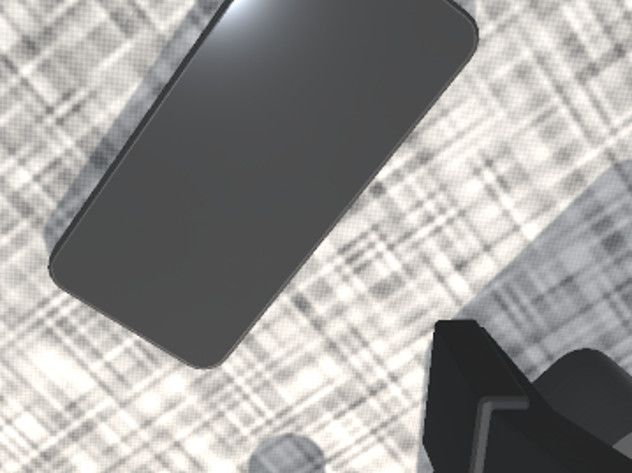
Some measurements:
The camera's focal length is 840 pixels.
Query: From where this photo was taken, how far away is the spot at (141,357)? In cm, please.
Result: 30.7cm
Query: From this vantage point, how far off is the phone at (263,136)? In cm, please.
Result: 27.4cm
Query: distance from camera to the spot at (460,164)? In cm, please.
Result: 29.5cm
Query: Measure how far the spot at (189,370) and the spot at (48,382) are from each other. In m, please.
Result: 0.054m
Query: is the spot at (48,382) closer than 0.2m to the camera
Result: nope
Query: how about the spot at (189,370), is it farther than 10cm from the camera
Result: yep
